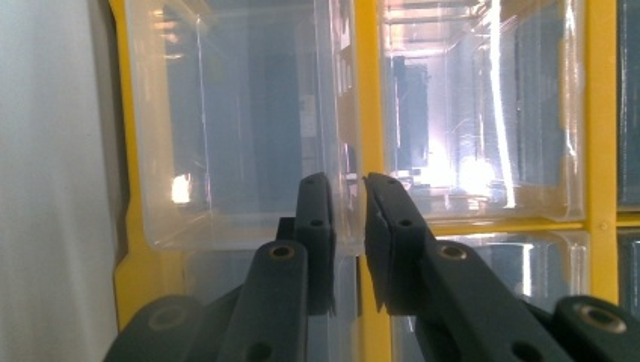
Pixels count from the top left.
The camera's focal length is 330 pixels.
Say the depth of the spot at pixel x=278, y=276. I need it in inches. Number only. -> 2.5
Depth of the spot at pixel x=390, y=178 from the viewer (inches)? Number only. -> 4.2
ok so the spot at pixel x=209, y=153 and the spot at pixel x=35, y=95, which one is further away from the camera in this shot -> spot at pixel x=209, y=153
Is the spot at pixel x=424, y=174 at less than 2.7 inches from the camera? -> nope
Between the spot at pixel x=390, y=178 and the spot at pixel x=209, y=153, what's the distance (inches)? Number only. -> 3.5
